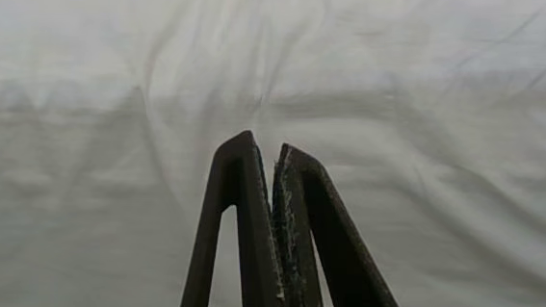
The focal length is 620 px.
distant one of the spot at (422, 231), the spot at (118, 100): the spot at (422, 231)
distance the spot at (118, 100) to the spot at (339, 134): 12.8 cm
the spot at (132, 15) observed depth: 36.9 cm
the spot at (117, 39) distance from viewpoint: 35.9 cm
